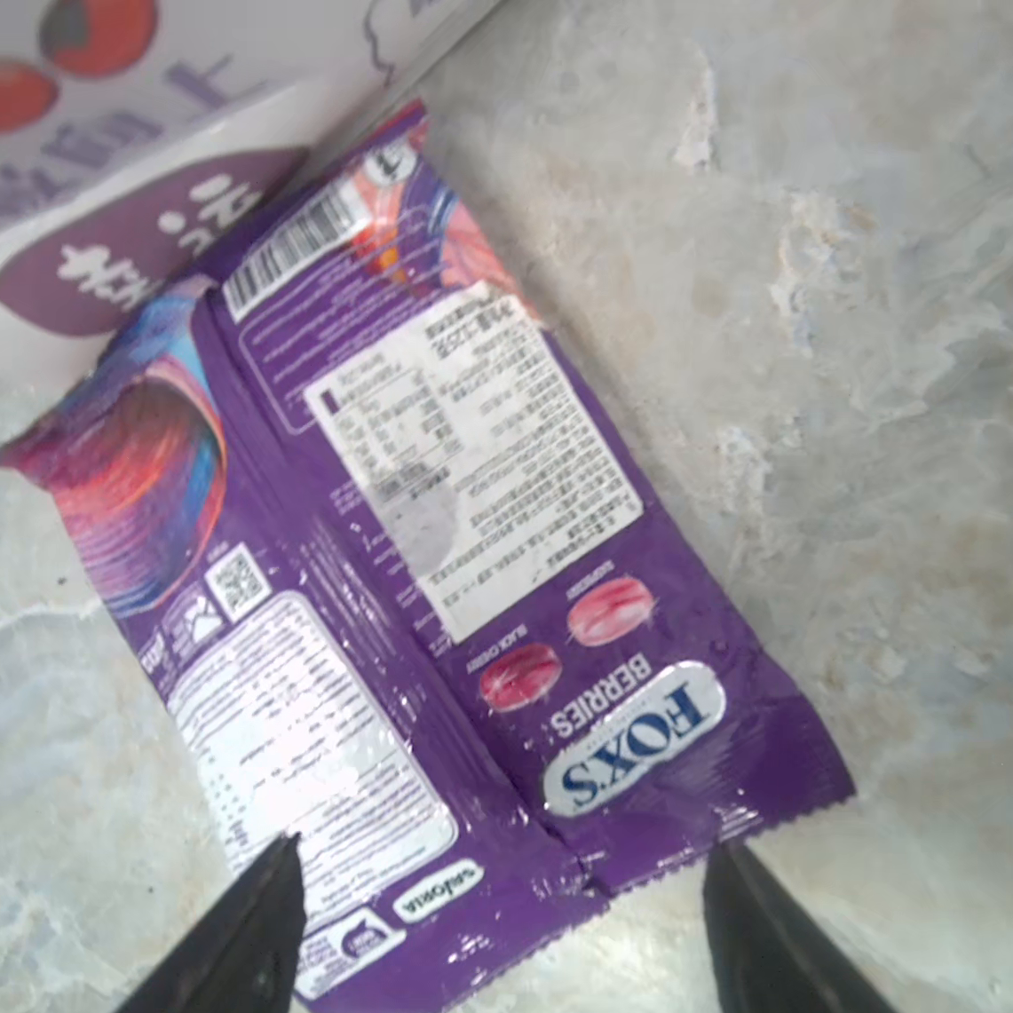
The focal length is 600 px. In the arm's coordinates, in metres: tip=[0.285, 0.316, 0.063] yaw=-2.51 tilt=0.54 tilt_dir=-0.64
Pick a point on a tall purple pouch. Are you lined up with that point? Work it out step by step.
Tall purple pouch: pixel (465, 678)
Going straight down, the gripper lands at: (546, 791)
Gap right in the picture ≈ -0.018 m
Gap up in the picture ≈ 0.023 m
Picture right, in the arm's axes = (cos(yaw), sin(yaw)) = (cos(-2.51), sin(-2.51)) = (-0.807, -0.590)
Picture up, in the arm's axes = (-sin(yaw), cos(yaw)) = (0.590, -0.807)
Move = gap right × picture right + gap up × picture up = -0.018 × (-0.807, -0.590) + 0.023 × (0.590, -0.807) = (0.028, -0.008) m
Goal = tip + move = (0.285, 0.316) + (0.028, -0.008) = (0.313, 0.308) m
Length of the move = √(0.028² + (-0.008)²) = 0.029 m
Lined up (within 0.02 m)? 0.029 ≥ 0.02, so no
